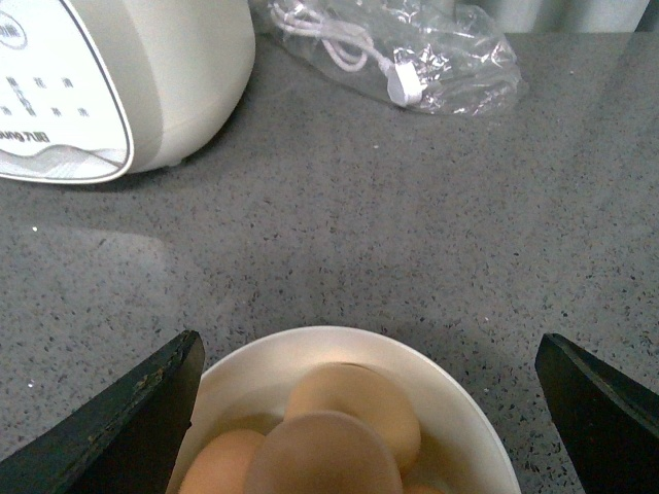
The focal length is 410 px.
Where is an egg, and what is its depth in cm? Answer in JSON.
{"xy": [353, 390], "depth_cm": 14.2}
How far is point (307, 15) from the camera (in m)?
0.396
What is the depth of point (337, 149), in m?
0.309
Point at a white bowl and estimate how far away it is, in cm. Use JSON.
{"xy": [245, 388], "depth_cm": 15.3}
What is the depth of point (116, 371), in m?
0.200
